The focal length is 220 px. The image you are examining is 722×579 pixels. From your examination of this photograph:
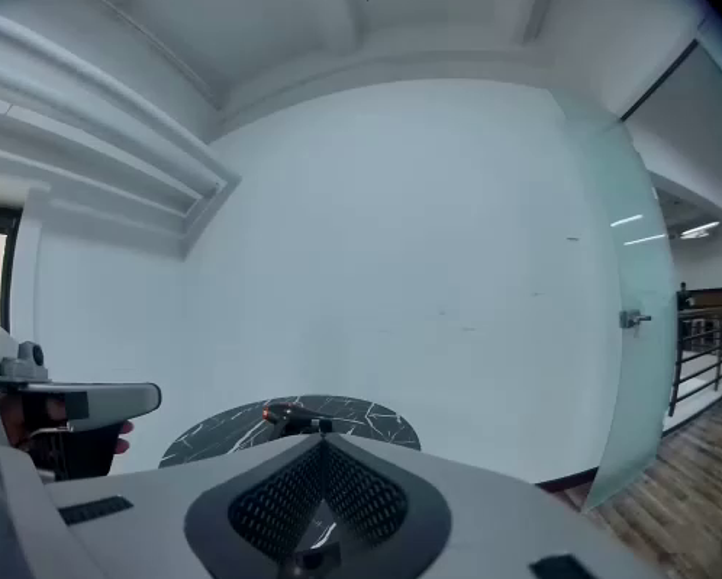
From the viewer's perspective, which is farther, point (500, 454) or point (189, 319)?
point (189, 319)

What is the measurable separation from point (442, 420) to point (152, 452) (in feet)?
5.052

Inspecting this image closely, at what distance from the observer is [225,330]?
3.374ft

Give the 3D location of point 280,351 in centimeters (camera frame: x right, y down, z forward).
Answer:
(-38.9, 29.9, 98.3)

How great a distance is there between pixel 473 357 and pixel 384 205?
78.5cm

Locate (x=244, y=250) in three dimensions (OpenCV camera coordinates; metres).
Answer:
(-0.607, -0.222, 1.061)

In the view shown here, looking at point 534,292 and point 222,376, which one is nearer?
point 534,292

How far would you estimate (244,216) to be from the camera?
3.540 feet

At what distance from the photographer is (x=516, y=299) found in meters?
0.892

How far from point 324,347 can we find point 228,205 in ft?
3.160

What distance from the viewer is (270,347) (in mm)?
991

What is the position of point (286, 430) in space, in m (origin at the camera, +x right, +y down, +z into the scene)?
(-0.218, 0.419, 0.545)

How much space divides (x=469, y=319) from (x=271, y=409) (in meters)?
0.850

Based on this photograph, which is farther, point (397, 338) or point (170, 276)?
point (170, 276)

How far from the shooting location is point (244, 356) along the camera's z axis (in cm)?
100.0

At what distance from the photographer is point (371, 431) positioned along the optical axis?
559 mm

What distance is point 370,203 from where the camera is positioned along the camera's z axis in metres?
1.020

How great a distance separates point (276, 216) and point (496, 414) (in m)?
1.428

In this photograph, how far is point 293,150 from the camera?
1.088 m

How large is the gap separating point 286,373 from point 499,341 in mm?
997

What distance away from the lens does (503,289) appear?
906mm
